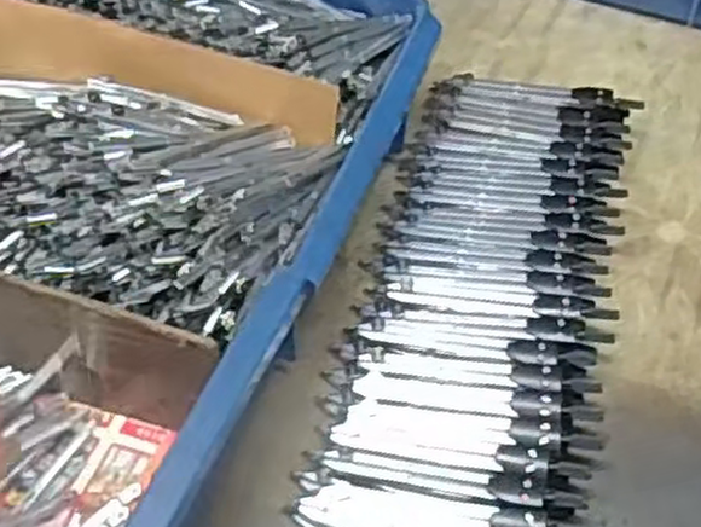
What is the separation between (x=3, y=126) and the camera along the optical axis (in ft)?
1.402

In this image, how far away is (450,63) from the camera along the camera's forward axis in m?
0.592

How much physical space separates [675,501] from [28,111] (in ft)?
1.090

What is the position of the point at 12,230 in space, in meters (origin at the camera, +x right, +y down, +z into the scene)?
(-0.152, -0.016, 0.445)

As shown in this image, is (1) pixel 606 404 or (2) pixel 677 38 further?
(2) pixel 677 38

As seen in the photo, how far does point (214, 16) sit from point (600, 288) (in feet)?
0.785

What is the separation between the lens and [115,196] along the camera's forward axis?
426 millimetres

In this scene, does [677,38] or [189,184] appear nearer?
[189,184]

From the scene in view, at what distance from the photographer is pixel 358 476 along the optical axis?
0.416 metres

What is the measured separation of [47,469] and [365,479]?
0.136 meters

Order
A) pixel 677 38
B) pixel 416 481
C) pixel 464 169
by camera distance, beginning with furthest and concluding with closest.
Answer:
pixel 677 38 → pixel 464 169 → pixel 416 481

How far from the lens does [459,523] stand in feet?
1.301

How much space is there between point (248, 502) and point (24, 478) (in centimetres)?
9.6

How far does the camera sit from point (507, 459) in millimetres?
411

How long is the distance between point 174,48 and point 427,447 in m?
0.230

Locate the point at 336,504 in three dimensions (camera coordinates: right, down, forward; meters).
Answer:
(-0.005, 0.100, 0.411)

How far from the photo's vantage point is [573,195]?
500 mm

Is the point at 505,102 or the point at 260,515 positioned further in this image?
the point at 505,102

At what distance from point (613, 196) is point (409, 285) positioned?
0.126m

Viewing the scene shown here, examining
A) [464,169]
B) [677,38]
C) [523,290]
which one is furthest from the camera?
[677,38]

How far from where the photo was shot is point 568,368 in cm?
44.1

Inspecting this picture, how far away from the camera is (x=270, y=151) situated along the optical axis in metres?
0.462

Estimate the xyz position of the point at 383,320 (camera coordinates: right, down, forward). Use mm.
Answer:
(17, 27, 463)
